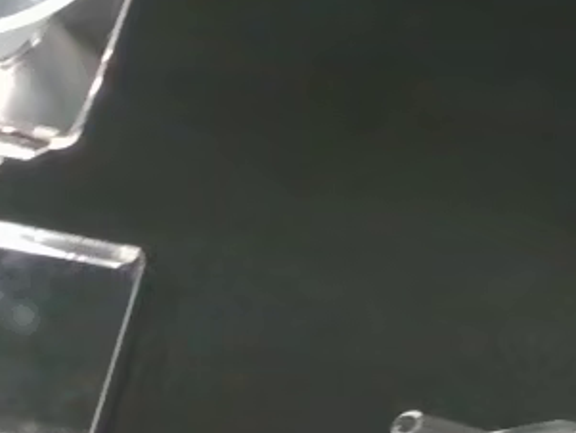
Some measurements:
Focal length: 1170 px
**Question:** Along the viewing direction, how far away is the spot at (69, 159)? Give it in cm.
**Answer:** It's 52.4 cm away.

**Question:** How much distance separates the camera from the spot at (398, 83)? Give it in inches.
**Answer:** I'd say 22.5 in.

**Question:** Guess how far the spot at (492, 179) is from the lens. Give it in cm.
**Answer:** Somewhere near 54.2 cm.

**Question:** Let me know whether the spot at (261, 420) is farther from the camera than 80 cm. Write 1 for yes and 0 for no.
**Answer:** 0

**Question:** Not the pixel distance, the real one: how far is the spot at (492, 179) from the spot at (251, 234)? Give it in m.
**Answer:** ~0.119 m

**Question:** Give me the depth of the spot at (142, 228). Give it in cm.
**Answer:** Looks like 50.5 cm.

